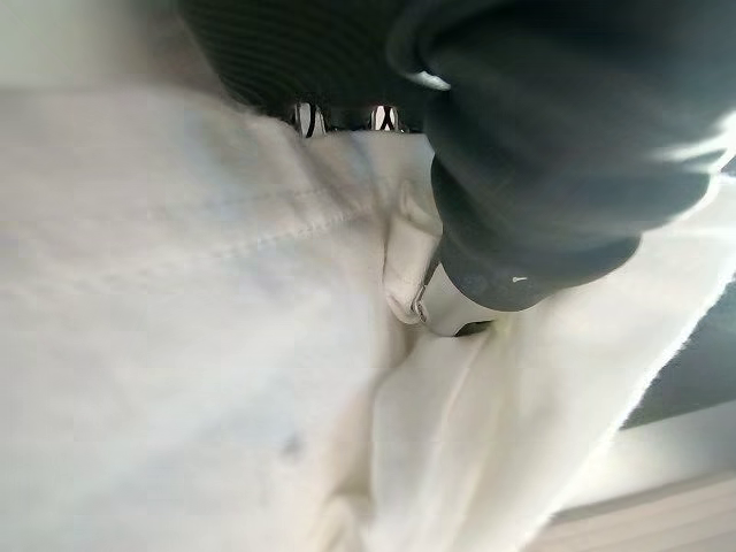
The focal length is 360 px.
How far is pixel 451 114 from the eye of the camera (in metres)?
0.06

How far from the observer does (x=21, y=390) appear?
0.295ft

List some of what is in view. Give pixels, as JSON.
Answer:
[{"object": "white cloth", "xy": [196, 346]}]

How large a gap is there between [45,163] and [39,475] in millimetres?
81

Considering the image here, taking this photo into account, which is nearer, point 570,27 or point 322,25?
point 570,27

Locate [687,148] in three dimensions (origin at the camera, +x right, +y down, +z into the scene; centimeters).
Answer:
(4.3, -2.0, 4.9)

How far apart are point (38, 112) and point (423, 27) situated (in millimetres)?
100

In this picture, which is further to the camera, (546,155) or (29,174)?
(29,174)

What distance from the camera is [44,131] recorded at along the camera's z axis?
0.09m

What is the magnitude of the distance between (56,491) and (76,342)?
0.04 metres

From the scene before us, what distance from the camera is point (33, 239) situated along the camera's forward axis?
0.09m

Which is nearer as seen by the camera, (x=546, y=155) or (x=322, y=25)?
(x=546, y=155)

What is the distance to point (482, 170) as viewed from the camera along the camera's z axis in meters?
0.07

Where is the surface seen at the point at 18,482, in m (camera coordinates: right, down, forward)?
(-0.088, 0.046, 0.087)

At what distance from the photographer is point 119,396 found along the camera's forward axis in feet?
0.32

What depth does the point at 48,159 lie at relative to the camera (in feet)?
0.31

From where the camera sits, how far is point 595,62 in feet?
0.15

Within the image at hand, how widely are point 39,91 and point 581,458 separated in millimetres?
163
